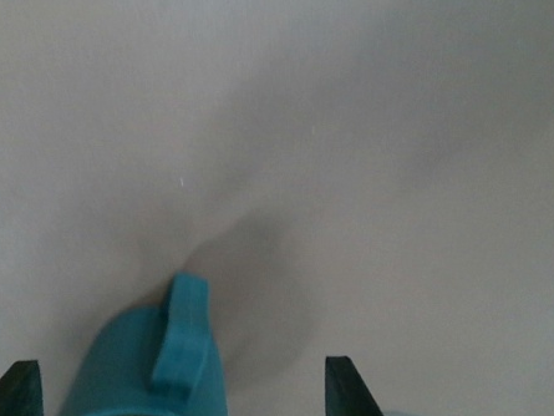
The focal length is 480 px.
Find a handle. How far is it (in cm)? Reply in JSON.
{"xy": [181, 360], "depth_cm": 17.6}
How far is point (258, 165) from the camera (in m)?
0.249
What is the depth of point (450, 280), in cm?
26.3
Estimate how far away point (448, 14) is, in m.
0.237
